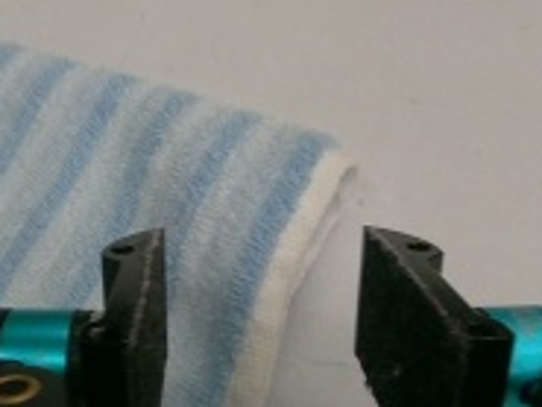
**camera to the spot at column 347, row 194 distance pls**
About 162 millimeters

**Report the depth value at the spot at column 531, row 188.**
About 163 millimeters

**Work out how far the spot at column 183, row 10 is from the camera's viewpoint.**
About 211 millimeters

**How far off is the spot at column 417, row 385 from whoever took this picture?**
About 80 millimeters

